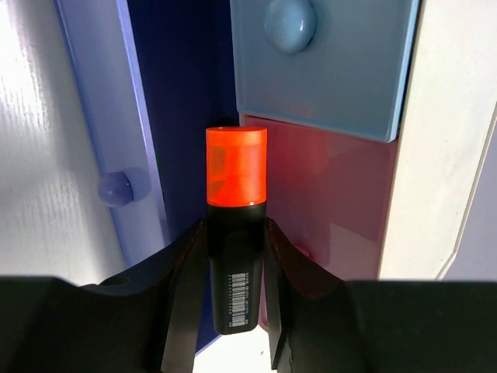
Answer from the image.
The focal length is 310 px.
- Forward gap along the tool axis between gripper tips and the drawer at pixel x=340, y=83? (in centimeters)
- 1.5 cm
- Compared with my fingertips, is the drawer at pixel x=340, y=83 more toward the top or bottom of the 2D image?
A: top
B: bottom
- A: top
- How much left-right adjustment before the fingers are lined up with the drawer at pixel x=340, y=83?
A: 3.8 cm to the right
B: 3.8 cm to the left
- A: 3.8 cm to the right
